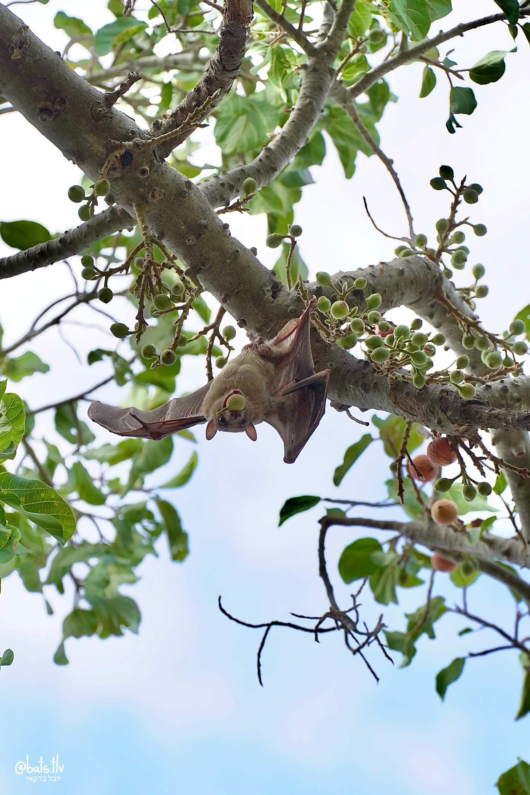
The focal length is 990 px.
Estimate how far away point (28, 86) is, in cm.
133.8
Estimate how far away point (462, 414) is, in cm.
125.9
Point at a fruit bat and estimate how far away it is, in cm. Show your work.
Pixel: (243, 394)
Edge pixels: (110, 430), (329, 373)
Size in pixels = sqrt((329 - 110)^2 + (430 - 373)^2) = 226 px
Physical size ≈ 29.0 cm
Depth = focal length * physical size / size in pixels = 990 * 29.0 / 226 = 127.0 cm
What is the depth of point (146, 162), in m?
1.362
